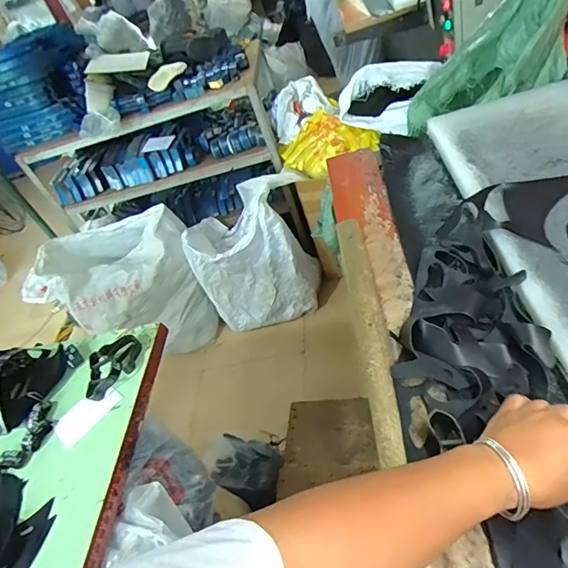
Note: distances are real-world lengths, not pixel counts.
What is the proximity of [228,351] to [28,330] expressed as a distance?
1.079 metres

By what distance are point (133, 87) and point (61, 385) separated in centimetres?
113.8

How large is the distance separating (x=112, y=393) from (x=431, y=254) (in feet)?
2.622

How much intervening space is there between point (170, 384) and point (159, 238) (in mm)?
632

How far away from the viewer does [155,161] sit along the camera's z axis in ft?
6.021

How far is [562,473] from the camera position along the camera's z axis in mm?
363

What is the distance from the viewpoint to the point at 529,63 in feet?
2.842

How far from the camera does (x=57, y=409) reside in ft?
3.411

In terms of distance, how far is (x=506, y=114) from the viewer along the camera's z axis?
84.6 centimetres

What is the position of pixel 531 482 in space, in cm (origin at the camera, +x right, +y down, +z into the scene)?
(20.6, 16.5, 35.8)

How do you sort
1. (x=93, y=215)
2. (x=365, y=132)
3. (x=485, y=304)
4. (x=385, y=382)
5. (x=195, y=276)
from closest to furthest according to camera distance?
(x=385, y=382)
(x=485, y=304)
(x=365, y=132)
(x=195, y=276)
(x=93, y=215)

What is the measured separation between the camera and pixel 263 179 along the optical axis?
69.91 inches

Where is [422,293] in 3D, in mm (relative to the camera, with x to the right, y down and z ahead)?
(211, 14, 648)

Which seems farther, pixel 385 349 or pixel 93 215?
pixel 93 215

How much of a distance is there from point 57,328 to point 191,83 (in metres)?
1.397

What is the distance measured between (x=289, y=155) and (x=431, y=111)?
94.0 cm

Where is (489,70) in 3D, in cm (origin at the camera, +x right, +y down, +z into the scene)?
(47.7, -49.7, 96.5)

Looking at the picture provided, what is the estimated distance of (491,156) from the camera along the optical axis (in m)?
0.782

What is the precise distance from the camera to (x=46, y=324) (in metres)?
2.243

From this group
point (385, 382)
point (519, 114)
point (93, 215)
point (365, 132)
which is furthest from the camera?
point (93, 215)

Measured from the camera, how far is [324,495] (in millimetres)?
351

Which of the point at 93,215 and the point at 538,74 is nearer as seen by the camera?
the point at 538,74

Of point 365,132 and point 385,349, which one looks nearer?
point 385,349
